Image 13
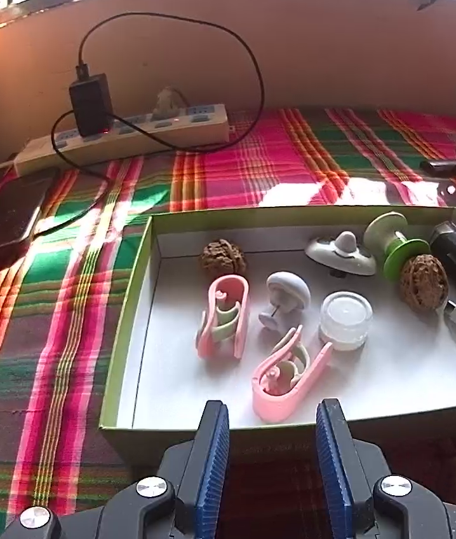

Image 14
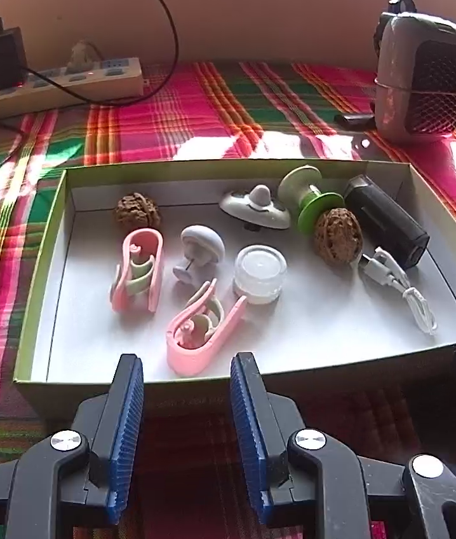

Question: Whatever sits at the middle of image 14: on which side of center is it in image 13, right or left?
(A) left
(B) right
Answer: B

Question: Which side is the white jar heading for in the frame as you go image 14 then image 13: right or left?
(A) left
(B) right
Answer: B

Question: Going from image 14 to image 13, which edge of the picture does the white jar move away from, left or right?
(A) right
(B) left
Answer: B

